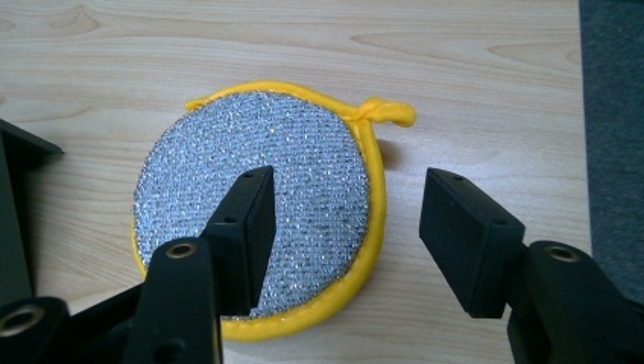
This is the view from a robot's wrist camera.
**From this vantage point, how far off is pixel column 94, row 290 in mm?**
168 mm

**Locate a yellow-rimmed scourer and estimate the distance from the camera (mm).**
column 315, row 205, 137 mm

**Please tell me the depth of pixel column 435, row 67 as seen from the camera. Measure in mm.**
181 mm

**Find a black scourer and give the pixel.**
I can't answer that: there isn't a black scourer in the photo.

